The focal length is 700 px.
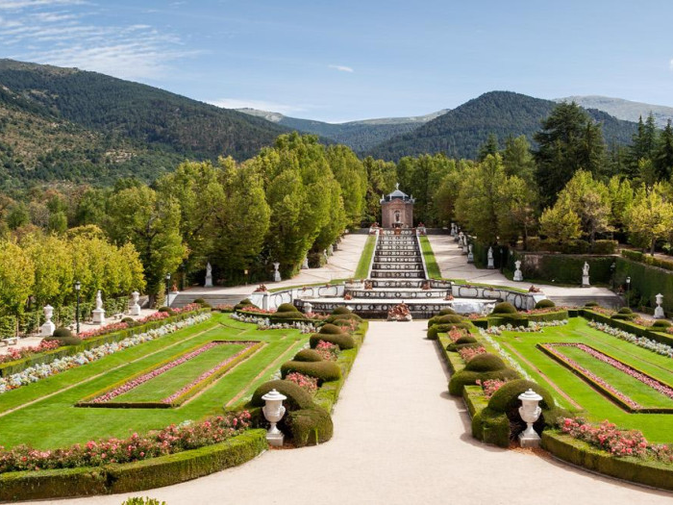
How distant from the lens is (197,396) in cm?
2176

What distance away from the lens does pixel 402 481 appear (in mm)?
13519

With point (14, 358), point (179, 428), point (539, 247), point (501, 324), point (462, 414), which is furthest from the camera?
point (539, 247)

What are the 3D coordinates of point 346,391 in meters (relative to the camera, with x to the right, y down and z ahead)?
(0.34, 4.46, 22.71)

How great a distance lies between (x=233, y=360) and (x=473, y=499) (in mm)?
16983

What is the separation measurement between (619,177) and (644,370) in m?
57.4

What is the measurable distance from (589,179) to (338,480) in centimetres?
5566

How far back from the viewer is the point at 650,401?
778 inches

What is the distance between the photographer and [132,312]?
151 ft

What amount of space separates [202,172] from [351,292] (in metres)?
20.1

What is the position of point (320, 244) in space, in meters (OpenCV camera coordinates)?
(-1.50, -0.76, 69.74)

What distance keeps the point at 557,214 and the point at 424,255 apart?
20471mm

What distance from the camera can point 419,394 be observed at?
21.9m

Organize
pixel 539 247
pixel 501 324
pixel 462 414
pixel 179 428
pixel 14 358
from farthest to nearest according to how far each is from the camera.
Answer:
pixel 539 247
pixel 501 324
pixel 14 358
pixel 462 414
pixel 179 428

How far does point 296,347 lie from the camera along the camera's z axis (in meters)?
31.7

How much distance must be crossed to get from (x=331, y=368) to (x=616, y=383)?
946cm

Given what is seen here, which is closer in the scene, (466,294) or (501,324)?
(501,324)

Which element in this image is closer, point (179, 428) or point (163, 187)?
point (179, 428)

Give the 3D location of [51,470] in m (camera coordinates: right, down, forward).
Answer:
(-5.36, 4.13, 13.79)

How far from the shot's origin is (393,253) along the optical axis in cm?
7817

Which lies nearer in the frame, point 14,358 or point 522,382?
point 522,382

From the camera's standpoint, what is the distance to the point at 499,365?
2130 centimetres

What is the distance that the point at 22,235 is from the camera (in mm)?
79709
